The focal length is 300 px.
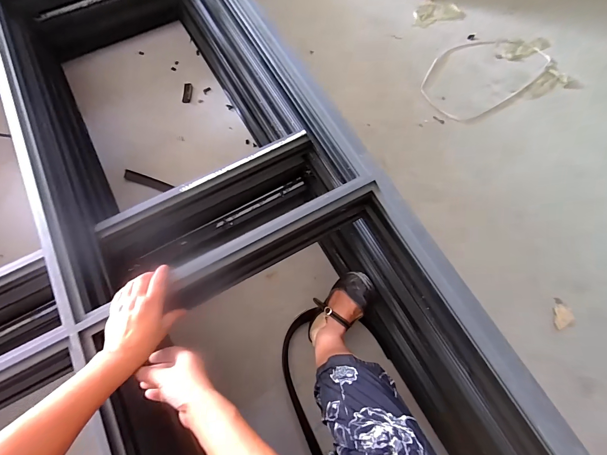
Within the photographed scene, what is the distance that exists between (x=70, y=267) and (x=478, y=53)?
153.4 centimetres

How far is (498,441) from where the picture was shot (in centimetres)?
54.2

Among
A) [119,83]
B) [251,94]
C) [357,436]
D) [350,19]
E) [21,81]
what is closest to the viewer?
[357,436]

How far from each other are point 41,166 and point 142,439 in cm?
54.6

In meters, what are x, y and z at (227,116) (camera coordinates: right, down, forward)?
(-0.280, -0.409, 1.092)

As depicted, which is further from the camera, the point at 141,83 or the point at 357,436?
the point at 141,83

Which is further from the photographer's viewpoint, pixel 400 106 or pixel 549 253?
pixel 400 106

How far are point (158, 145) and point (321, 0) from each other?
93.7cm

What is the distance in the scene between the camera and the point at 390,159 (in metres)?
1.078

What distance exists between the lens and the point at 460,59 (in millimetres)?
1195

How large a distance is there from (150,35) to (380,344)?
148.3cm

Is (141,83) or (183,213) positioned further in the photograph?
(141,83)

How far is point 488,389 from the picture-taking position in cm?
50.0

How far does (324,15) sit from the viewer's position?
49.75 inches

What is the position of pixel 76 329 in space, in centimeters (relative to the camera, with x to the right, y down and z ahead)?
(-35.8, 16.2, 46.8)

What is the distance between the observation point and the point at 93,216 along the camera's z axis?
65.5 centimetres

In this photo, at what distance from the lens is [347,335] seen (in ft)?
2.732

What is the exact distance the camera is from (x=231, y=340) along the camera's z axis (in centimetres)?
86.3

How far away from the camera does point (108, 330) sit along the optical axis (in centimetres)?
43.6

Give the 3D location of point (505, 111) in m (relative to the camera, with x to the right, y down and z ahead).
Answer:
(0.716, -0.413, 1.052)

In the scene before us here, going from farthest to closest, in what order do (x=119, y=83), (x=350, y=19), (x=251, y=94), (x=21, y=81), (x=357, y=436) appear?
(x=350, y=19)
(x=119, y=83)
(x=251, y=94)
(x=21, y=81)
(x=357, y=436)

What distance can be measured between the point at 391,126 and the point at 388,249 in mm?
660

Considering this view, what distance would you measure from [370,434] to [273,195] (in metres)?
0.576
